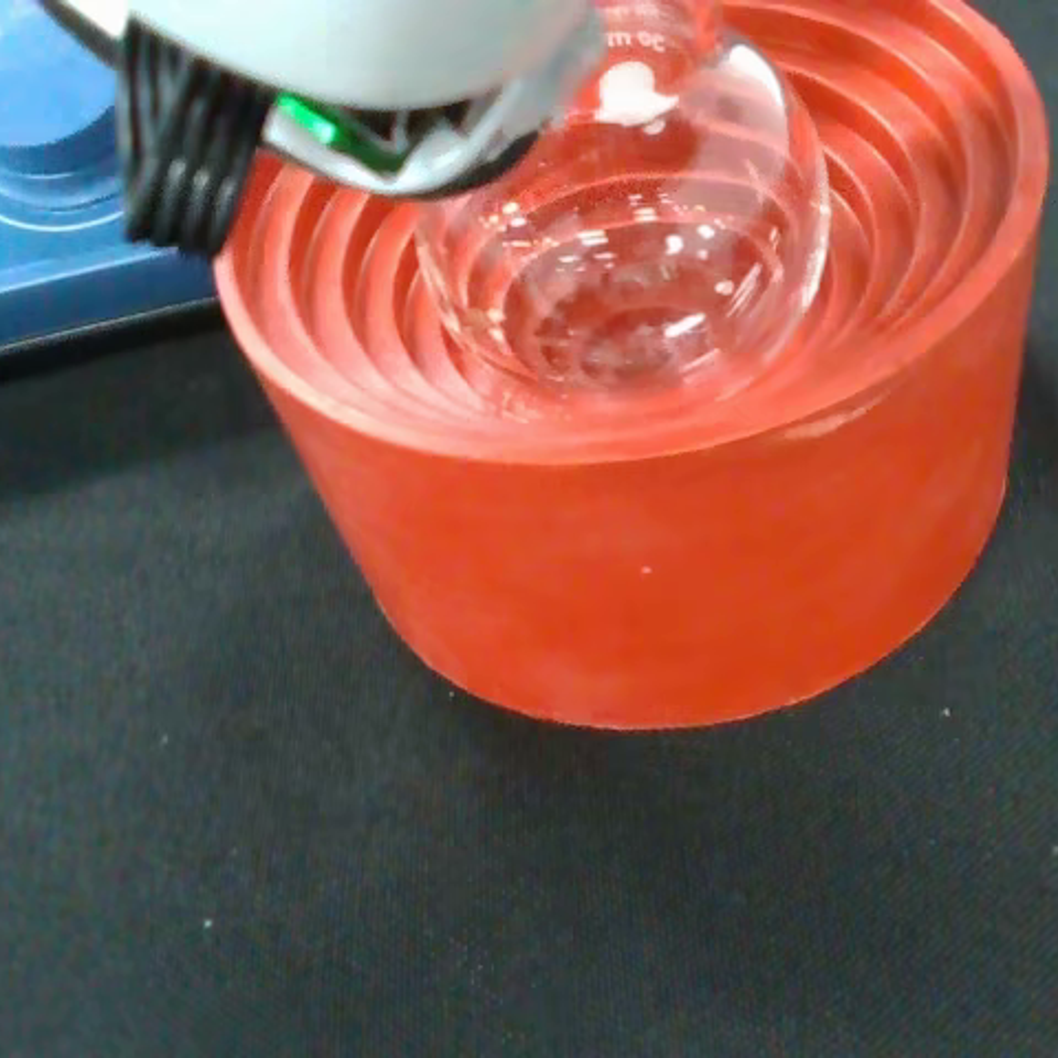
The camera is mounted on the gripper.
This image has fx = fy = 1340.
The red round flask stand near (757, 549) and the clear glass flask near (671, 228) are 4.0 centimeters apart.
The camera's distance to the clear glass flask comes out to 15.4 centimeters.
